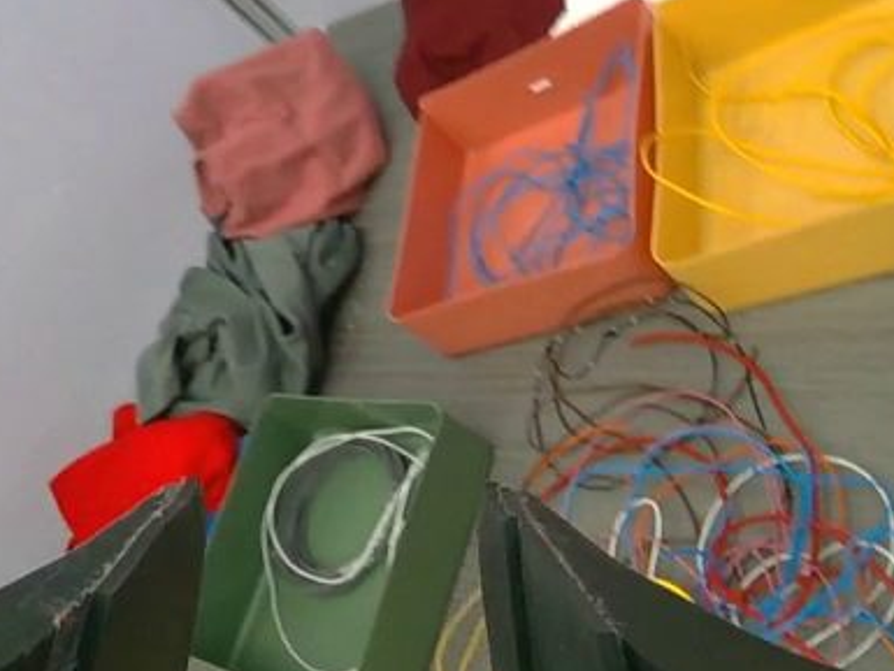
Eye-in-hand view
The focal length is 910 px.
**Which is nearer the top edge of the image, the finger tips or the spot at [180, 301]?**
the spot at [180, 301]

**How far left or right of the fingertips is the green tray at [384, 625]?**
1.6 centimetres to the right

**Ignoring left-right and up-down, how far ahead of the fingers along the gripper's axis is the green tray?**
15.0 centimetres

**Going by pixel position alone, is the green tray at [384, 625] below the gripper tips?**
yes

